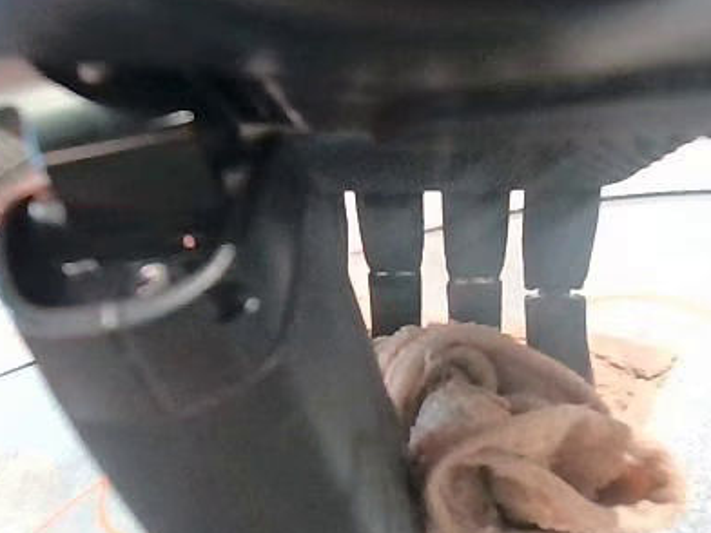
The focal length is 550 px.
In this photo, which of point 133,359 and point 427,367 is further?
point 427,367

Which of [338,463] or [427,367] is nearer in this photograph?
[338,463]

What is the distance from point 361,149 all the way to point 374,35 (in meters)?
0.015

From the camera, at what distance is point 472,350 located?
0.096 m

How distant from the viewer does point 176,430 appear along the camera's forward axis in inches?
2.48

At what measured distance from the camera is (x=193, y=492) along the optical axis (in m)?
0.067

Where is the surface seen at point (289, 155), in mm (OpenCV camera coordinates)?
(-7, -13, 68)

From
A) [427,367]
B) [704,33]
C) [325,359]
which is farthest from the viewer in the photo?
[427,367]

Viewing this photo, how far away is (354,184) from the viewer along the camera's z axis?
0.237ft

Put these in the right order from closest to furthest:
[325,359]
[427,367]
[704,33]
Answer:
[704,33] < [325,359] < [427,367]

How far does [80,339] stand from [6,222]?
1.9 centimetres

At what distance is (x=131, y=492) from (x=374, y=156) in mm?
50

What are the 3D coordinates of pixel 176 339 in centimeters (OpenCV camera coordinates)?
(-1.8, 0.8, 5.8)

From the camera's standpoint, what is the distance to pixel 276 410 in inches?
2.54

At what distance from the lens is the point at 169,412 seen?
0.062 meters

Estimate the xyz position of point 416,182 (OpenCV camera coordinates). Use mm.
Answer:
(8, -11, 71)

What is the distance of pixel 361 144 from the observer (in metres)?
0.065

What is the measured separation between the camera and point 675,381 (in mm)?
194

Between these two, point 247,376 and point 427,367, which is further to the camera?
point 427,367

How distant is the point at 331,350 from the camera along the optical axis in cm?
7.0

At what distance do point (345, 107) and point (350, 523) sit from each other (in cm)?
5.4

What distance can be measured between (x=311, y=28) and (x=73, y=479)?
33.0cm
